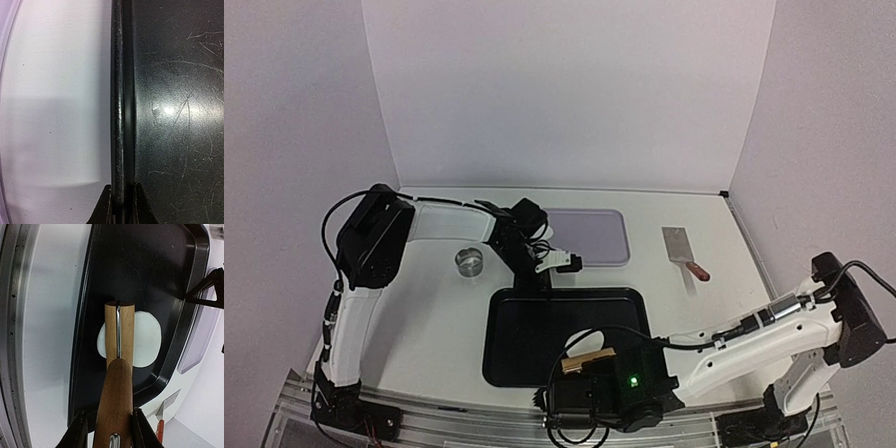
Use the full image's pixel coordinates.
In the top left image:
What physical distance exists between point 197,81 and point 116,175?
82mm

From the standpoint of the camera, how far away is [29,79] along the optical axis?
10.6 centimetres

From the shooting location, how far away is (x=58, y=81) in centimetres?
10.5

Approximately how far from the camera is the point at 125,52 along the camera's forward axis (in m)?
0.09

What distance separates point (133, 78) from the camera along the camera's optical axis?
100 millimetres

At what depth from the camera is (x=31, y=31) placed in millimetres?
108

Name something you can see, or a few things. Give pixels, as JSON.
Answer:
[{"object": "tray", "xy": [122, 93]}]

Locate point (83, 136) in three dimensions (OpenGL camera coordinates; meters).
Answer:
(-0.019, -0.016, -0.103)

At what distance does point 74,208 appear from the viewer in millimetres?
101

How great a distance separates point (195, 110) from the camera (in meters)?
0.10

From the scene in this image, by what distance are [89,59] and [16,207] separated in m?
0.14

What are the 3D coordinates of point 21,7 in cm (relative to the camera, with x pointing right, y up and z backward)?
(-8.7, 9.7, -11.0)

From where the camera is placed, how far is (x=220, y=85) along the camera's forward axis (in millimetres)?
98

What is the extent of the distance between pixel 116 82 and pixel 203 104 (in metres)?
0.06

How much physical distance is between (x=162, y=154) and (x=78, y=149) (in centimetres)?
5.5

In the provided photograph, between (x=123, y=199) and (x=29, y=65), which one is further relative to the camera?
(x=29, y=65)
